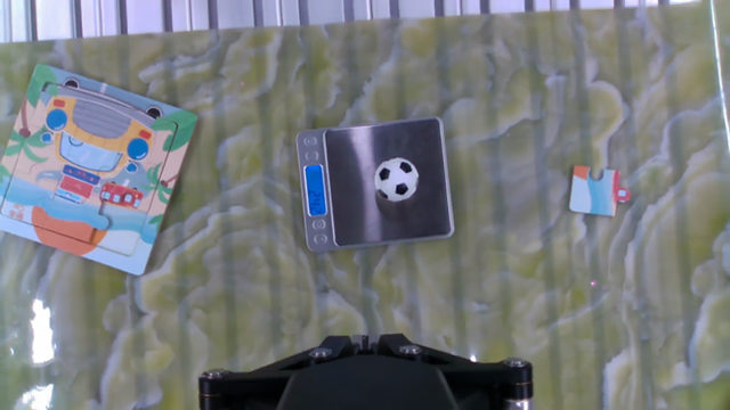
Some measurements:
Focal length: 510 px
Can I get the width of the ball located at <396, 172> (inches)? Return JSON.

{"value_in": 1.4}

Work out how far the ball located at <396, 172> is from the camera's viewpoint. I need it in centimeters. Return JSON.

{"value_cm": 41.3}

